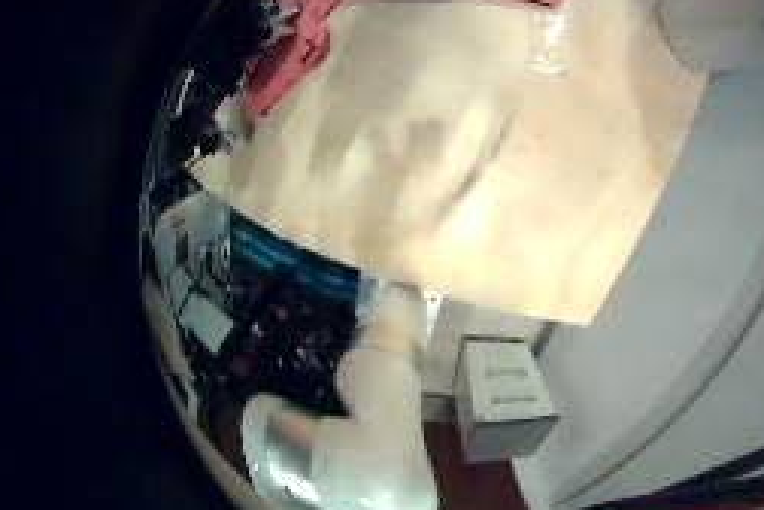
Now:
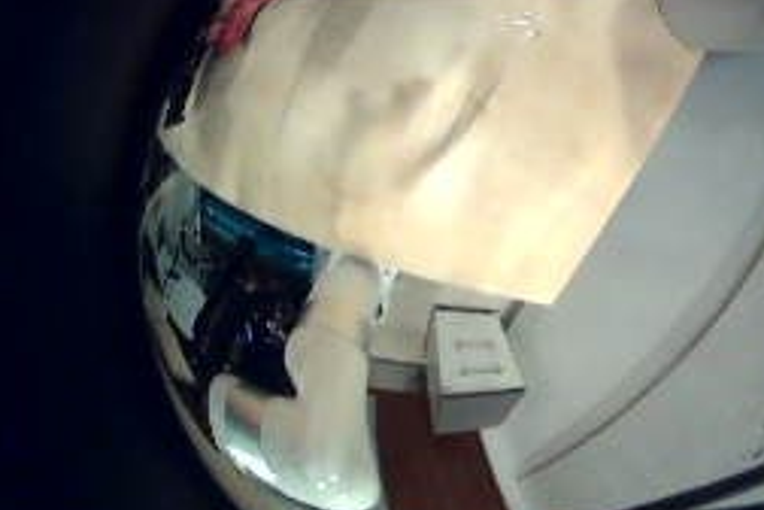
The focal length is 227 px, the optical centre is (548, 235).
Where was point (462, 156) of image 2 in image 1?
[498, 185]
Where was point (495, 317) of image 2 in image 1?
[524, 346]
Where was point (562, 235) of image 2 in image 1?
[594, 255]
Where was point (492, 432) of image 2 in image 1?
[524, 461]
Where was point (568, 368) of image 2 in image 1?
[602, 393]
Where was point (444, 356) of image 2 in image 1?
[475, 385]
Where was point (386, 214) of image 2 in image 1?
[428, 241]
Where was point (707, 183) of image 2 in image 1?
[728, 194]
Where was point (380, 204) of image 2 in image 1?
[422, 233]
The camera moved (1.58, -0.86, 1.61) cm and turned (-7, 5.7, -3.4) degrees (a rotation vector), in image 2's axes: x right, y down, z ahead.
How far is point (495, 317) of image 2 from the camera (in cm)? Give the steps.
In image 1: (524, 346)
Lens distortion: small
Corrected for the turn = (524, 346) rotated by (7, -5.7, 3.4) degrees = (497, 313)
Parallax in y = 313 - 317 = -4 px, too small to triangulate
Depth by eye: about 129.5 cm
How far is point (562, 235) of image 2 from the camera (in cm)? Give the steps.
In image 1: (594, 255)
Lens distortion: small
Corrected for the turn = (594, 255) rotated by (7, -5.7, 3.4) degrees = (570, 229)
Parallax in x = 570 - 562 = 8 px, too small to triangulate
Depth by eye: about 36.9 cm
